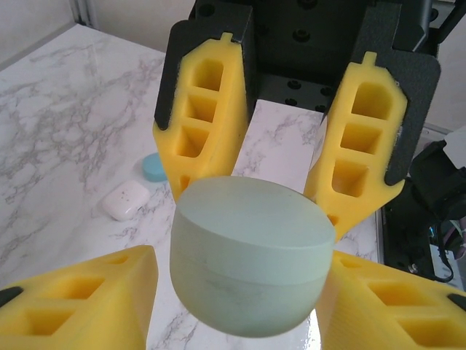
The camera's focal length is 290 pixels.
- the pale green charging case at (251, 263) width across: 4 centimetres.
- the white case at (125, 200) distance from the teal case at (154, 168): 6 centimetres.
